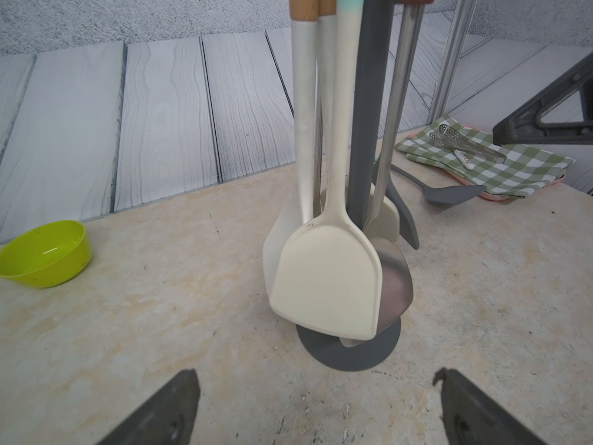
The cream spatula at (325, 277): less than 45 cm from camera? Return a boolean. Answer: True
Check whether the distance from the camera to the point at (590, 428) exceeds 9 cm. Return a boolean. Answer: True
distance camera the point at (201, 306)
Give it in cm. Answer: Roughly 34.5 cm.
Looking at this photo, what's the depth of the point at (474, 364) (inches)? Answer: Roughly 10.5 in.
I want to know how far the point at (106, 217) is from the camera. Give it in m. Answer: Roughly 0.496 m.
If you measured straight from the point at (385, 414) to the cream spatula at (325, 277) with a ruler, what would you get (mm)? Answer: Roughly 162 mm.
